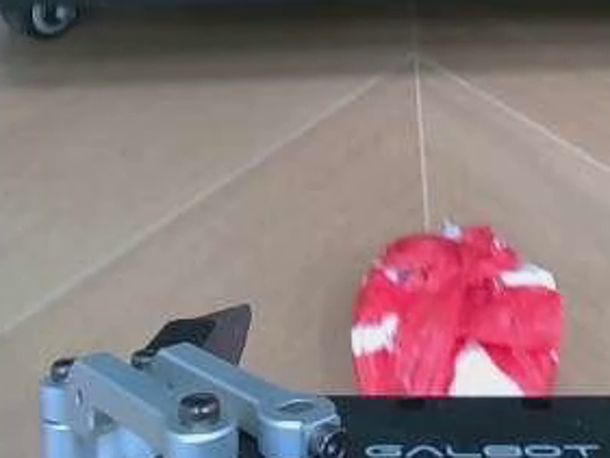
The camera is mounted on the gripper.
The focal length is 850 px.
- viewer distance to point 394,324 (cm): 29.7
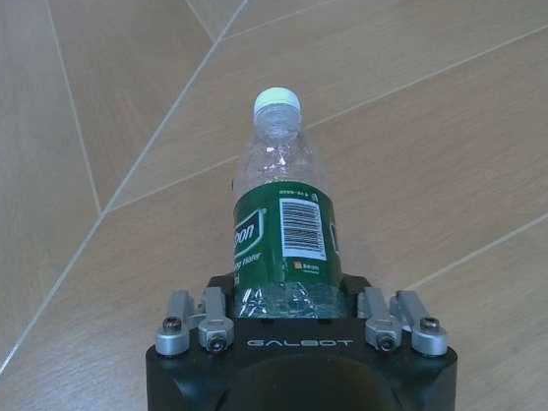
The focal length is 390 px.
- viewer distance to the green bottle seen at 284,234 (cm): 15.7
